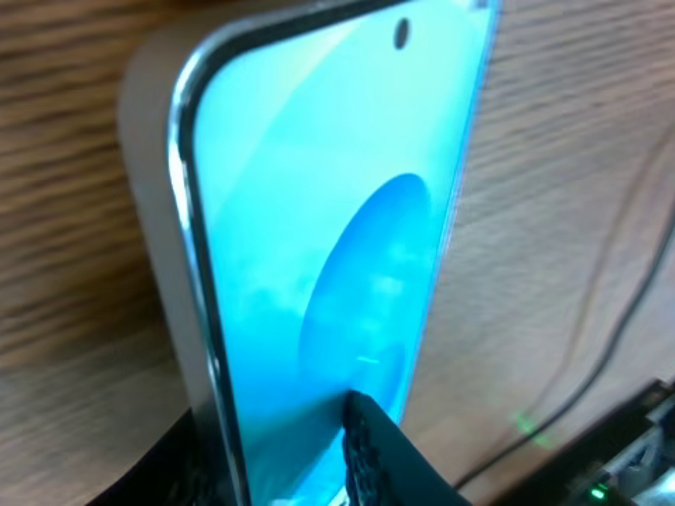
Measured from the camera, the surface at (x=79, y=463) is nine centimetres away.
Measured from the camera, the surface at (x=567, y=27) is ten centimetres away.
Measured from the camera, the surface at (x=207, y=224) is six centimetres away.
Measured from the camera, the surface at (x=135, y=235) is seven centimetres away.
